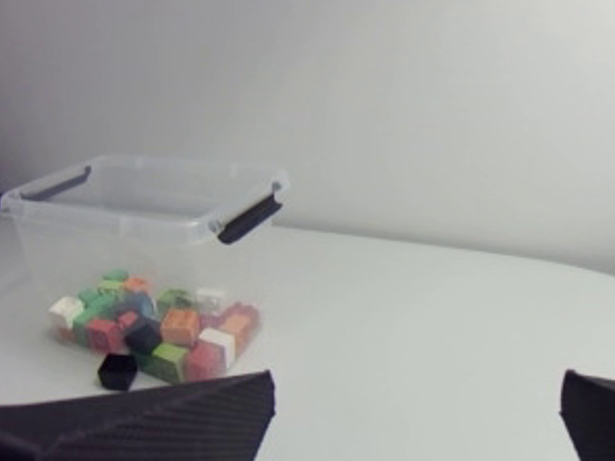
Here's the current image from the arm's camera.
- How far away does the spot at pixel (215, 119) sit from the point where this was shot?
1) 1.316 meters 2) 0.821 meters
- 2
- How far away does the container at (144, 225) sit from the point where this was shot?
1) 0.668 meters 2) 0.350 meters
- 2
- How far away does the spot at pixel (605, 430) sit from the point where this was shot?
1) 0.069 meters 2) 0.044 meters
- 1
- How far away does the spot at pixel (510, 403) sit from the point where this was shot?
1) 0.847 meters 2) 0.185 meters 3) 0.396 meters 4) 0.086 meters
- 3
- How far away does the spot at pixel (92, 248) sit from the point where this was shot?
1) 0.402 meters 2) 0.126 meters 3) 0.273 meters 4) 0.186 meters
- 1
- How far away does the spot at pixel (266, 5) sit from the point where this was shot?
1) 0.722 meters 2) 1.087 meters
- 1
